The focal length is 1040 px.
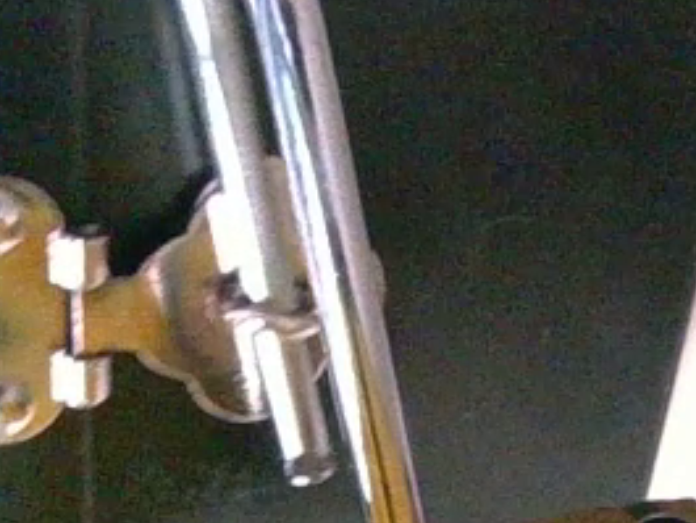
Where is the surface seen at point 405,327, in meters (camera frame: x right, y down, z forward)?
(0.006, 0.007, 0.111)

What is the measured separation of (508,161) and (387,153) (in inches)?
0.53

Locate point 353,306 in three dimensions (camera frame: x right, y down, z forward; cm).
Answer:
(0.1, 0.4, 8.2)

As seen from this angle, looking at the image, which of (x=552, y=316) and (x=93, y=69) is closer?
(x=93, y=69)

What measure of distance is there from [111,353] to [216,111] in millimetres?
24

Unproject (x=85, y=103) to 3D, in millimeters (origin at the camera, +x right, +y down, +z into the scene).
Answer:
(-21, -13, 91)

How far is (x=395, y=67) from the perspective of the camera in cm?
10.0

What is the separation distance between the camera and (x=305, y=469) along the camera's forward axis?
102mm

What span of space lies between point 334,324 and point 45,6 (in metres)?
0.034

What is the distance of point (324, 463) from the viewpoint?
102 millimetres

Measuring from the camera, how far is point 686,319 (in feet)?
0.412

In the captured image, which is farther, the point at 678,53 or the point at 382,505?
the point at 678,53

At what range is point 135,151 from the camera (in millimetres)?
94

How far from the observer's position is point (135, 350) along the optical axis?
0.098 metres

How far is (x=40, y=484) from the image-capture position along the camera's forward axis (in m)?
0.102

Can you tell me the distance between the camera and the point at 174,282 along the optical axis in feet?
0.318

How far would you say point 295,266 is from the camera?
0.314 ft

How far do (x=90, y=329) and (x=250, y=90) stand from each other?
2.6 cm

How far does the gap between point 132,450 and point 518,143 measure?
4.9 cm

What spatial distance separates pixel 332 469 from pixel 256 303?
0.062 ft

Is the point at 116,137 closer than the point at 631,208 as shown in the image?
Yes
